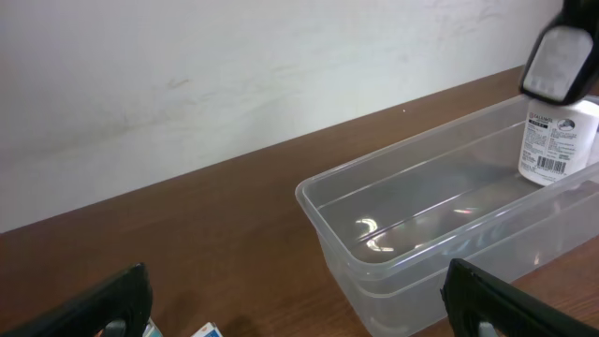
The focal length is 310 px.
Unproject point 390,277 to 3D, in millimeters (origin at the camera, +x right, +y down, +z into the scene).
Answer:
(57, 68, 191)

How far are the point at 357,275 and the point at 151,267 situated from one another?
12.05 inches

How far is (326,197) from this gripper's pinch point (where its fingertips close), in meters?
0.208

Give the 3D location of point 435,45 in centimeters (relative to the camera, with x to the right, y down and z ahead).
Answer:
(28.9, -26.5, 64.7)

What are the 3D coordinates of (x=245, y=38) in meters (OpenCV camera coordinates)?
(-0.099, -0.233, 0.542)

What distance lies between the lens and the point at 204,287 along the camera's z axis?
337 mm

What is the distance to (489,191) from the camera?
0.369 meters

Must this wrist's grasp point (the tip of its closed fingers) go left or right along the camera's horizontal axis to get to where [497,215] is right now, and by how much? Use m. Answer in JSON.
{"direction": "right", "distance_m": 0.134}

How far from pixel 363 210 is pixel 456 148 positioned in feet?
0.416

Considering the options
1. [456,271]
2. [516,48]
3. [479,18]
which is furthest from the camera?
[516,48]

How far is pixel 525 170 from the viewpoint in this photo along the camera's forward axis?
1.203ft

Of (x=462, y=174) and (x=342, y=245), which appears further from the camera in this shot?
(x=462, y=174)

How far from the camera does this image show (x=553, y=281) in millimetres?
256

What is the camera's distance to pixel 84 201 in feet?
1.916

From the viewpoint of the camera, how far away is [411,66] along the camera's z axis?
2.139 ft

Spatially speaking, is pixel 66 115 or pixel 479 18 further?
pixel 479 18

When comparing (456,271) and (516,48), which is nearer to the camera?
(456,271)

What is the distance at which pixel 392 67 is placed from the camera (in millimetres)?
641

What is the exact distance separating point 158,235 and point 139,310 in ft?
1.295

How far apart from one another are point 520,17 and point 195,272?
2.739 ft

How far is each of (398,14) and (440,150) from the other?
39.2 centimetres

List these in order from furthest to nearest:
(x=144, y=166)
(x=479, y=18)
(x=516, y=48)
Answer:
(x=516, y=48) → (x=479, y=18) → (x=144, y=166)

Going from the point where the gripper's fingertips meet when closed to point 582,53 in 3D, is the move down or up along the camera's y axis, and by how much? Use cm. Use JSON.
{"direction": "up", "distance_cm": 12.6}

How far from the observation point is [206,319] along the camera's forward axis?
300 mm

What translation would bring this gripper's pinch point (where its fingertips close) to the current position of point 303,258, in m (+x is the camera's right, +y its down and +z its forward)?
(0.004, 0.067, 0.246)

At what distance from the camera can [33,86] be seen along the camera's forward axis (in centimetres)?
48.6

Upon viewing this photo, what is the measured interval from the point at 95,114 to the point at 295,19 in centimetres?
39.2
